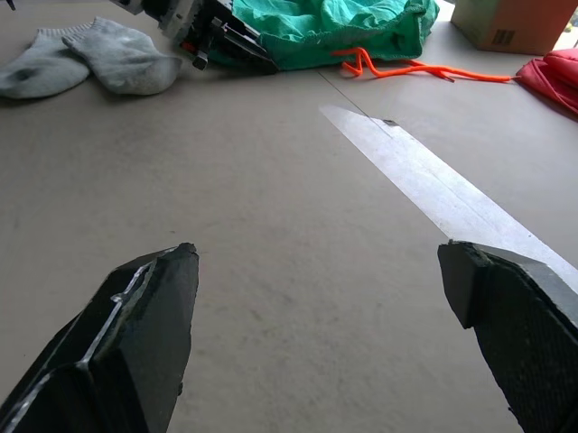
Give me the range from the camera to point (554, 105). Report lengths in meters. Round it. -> around 0.38 meters
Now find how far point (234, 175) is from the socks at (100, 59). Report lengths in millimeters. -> around 229 millimeters
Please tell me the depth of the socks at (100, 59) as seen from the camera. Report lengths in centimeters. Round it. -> around 36 centimeters
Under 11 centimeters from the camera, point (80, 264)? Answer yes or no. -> no
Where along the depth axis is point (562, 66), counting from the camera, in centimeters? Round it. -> around 40 centimeters
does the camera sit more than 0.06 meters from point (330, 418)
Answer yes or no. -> yes
